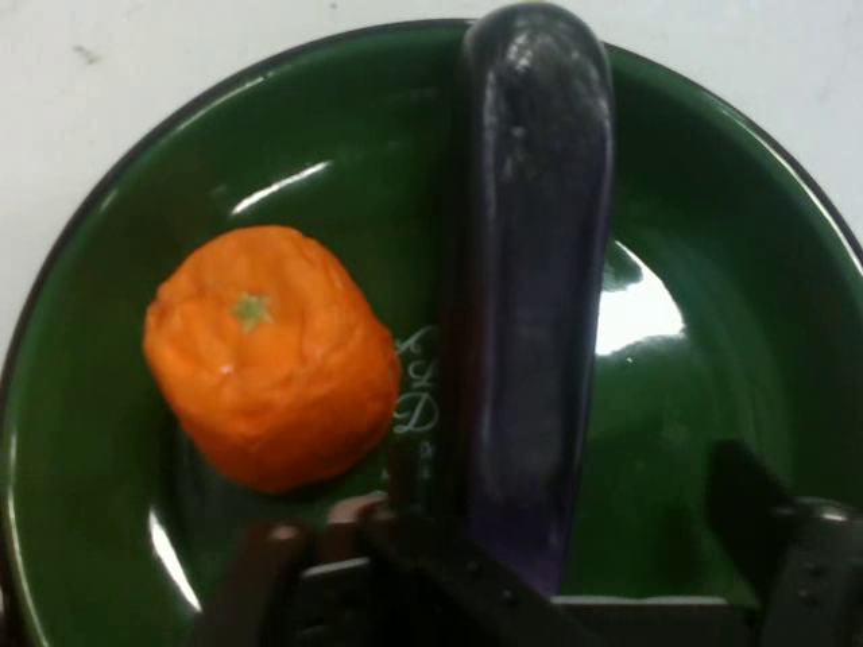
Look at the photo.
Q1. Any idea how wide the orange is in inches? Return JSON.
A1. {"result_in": 2.0}

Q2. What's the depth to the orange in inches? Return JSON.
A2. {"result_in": 7.2}

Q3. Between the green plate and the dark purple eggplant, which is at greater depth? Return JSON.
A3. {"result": "green plate"}

